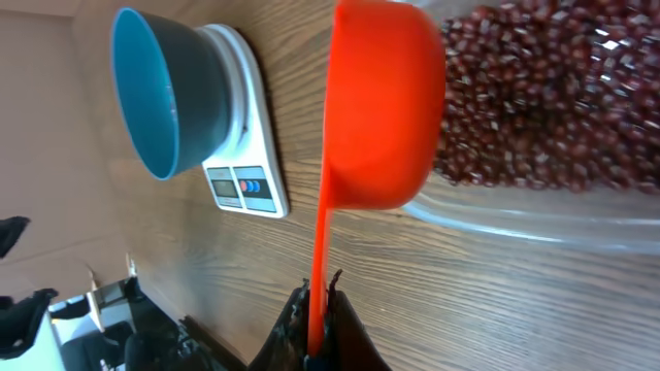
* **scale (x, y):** (249, 175)
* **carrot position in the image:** Not in frame
